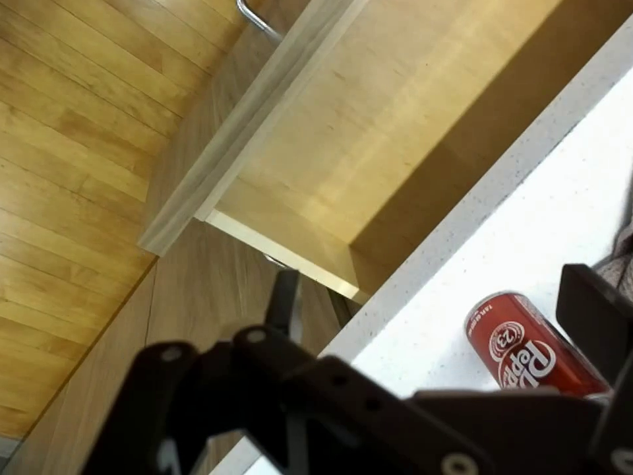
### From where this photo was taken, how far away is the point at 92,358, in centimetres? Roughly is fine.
117 cm

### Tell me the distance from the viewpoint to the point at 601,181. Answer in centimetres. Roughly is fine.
33 cm

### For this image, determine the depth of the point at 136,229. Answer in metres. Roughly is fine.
1.22 m

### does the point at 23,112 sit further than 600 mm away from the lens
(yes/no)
yes

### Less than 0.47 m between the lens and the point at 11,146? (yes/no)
no

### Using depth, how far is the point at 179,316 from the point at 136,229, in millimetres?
486 mm

